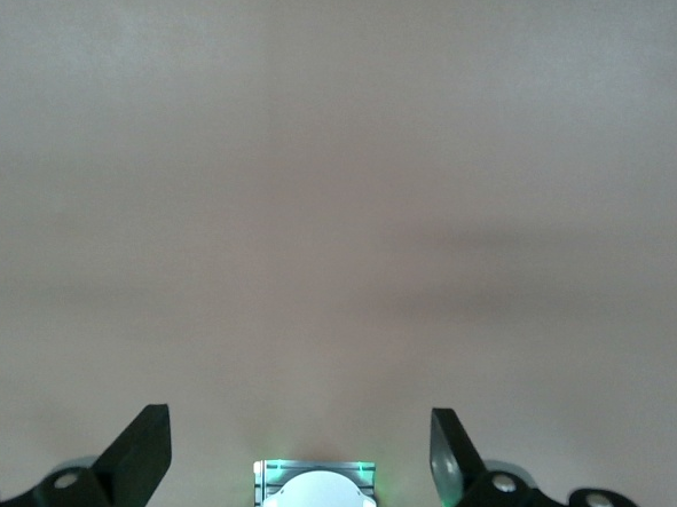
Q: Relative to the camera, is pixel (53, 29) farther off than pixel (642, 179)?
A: No
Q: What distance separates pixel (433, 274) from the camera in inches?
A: The depth of pixel (433, 274) is 24.5 inches.
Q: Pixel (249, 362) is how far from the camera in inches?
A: The picture puts pixel (249, 362) at a depth of 25.7 inches.
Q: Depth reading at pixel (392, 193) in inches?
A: The picture puts pixel (392, 193) at a depth of 23.1 inches.
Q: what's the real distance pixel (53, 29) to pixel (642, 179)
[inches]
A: Pixel (53, 29) and pixel (642, 179) sit about 30.1 inches from each other.
